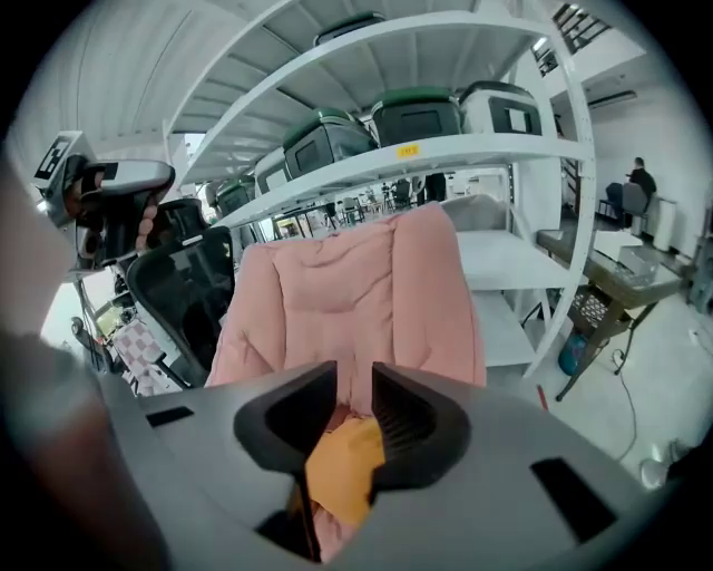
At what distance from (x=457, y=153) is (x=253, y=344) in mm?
769

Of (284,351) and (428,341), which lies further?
(284,351)

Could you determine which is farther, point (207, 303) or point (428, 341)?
point (207, 303)

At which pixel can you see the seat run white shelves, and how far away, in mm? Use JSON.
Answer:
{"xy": [446, 157], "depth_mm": 371}

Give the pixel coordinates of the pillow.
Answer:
(340, 470)

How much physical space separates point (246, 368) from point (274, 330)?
140 millimetres

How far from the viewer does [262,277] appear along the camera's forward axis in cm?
50.0

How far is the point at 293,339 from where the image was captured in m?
0.501

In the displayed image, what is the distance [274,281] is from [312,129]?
0.535 m

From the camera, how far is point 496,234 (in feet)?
2.596

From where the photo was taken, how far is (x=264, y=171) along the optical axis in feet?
2.274

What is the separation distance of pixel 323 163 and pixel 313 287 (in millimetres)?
423

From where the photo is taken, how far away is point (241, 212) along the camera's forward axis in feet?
2.056

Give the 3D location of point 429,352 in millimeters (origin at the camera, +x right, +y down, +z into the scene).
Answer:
(133, 129, 290)

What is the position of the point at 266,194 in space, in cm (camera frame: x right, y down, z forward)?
(-34.6, -34.0, 55.1)

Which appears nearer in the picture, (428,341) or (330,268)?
(428,341)

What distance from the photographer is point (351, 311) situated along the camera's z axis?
458 mm

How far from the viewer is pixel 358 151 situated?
48.5 centimetres

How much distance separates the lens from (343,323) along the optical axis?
18.36 inches
